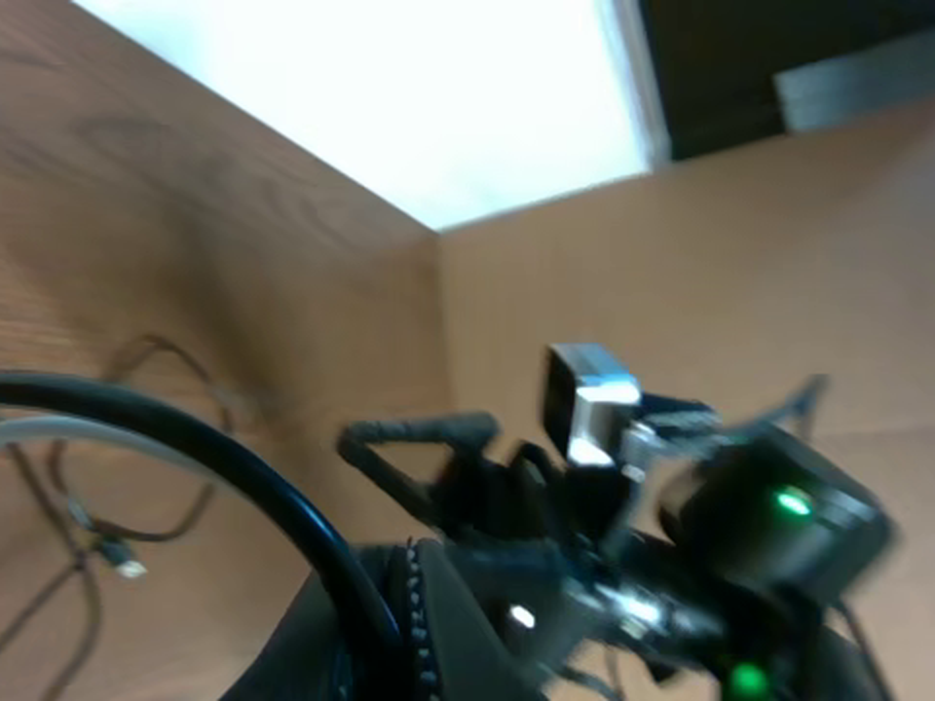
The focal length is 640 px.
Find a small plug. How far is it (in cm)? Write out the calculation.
Position in the image: (113, 548)
Edges: (101, 536), (140, 575)
Size in the image = √((140 − 101)² + (575 − 536)²) = 55 px
Actual size ≈ 4.0 cm
Distance from the camera = focal length × actual size ÷ size in the image = 640 × 4.0 ÷ 55 = 46.5 cm
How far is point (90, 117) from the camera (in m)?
0.484
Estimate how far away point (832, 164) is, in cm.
82.9
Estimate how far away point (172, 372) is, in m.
0.516
